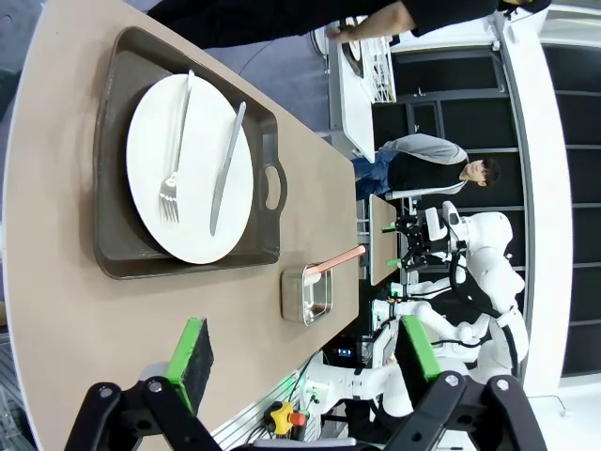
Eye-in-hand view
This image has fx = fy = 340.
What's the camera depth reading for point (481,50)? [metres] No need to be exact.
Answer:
3.8 m
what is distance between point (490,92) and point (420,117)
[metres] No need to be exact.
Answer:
1.1 m
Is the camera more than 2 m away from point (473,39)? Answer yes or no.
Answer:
yes
